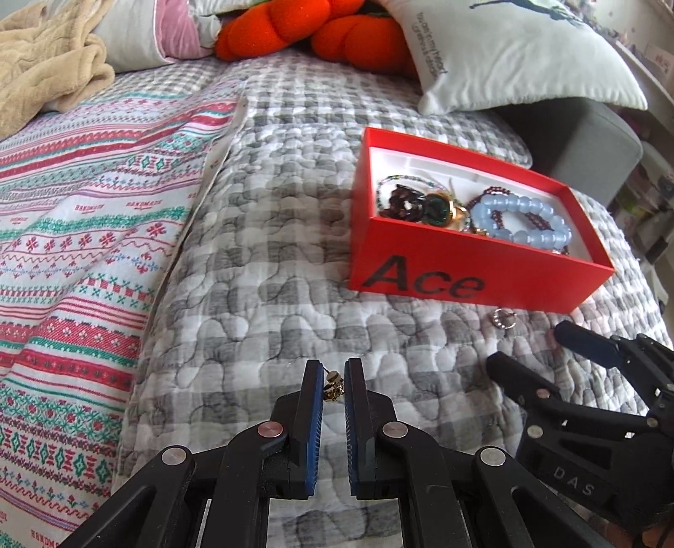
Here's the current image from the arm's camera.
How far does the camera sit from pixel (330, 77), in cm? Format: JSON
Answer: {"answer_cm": 44.2}
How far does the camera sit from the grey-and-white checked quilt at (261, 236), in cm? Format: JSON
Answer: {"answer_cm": 19.3}
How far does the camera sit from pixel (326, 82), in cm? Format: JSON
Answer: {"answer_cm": 42.3}
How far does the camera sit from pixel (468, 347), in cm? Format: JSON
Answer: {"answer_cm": 16.7}
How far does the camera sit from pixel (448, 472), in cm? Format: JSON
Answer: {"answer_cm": 6.5}
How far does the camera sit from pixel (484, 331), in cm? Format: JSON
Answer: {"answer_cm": 17.5}
